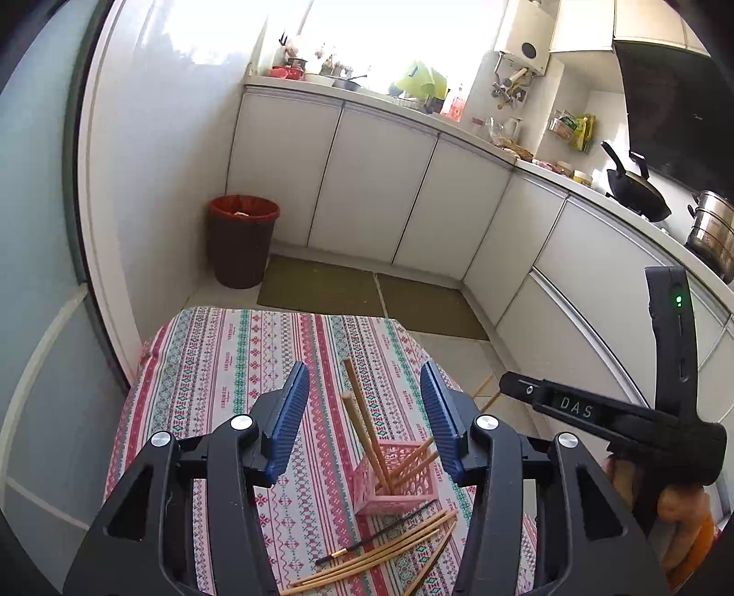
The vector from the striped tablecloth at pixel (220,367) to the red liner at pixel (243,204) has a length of 0.81m.
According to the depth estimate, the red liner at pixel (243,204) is 1.01m from the camera.
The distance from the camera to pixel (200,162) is 0.70m.
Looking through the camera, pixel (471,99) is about 1.34m away.
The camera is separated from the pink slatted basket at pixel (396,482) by 0.30m.
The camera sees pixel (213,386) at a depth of 0.39m.
